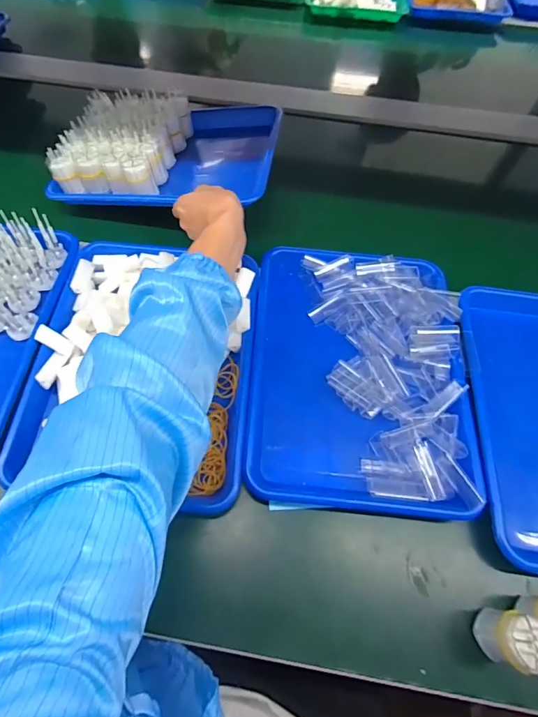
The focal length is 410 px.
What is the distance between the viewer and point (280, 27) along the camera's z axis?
105.4 cm

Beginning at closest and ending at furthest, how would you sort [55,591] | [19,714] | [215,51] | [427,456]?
1. [19,714]
2. [55,591]
3. [427,456]
4. [215,51]

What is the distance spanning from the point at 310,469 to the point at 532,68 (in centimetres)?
139.4

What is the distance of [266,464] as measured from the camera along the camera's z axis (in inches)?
17.91

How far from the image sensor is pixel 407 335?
0.51m

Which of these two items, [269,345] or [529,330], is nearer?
[269,345]

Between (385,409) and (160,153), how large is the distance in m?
0.47

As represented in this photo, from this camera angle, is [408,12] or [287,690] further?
[408,12]

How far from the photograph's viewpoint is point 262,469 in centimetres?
45.1

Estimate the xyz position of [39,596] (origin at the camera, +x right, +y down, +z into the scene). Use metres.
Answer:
(-0.105, 0.108, 0.188)

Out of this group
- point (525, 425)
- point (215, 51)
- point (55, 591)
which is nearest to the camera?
point (55, 591)

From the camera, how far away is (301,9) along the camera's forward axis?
3.285ft

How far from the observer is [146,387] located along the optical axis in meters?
0.29

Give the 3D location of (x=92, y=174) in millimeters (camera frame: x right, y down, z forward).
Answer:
(-259, -271, 564)

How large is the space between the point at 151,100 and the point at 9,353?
0.46 m

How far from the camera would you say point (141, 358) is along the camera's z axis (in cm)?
29.8

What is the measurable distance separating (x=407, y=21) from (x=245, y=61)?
1.461ft

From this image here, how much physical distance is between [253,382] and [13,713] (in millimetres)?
341

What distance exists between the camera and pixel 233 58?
3.778ft

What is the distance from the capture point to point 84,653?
184mm

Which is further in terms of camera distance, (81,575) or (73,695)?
(81,575)

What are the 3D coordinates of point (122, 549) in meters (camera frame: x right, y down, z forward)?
(-0.079, 0.102, 0.222)

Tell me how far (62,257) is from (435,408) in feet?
1.70
